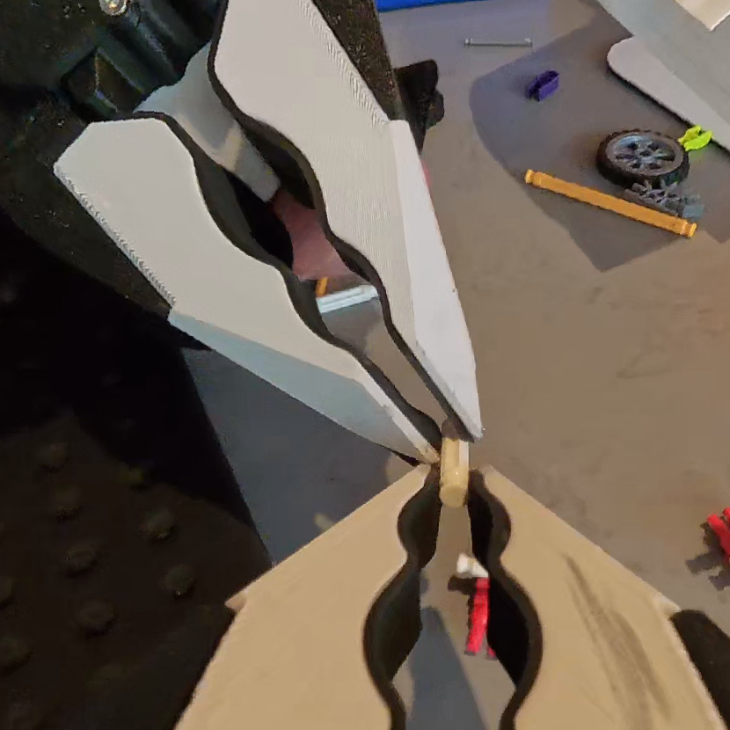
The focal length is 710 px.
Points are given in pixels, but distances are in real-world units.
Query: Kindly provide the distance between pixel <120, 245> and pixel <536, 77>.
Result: 0.351 m
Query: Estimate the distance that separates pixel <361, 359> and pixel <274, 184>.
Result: 0.072 m
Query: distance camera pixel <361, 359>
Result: 0.151 m
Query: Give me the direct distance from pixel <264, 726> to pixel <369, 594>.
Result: 0.025 m
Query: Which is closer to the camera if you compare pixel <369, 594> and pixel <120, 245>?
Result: pixel <369, 594>
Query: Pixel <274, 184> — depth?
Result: 0.205 m
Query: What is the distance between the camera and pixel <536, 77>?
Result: 0.454 m
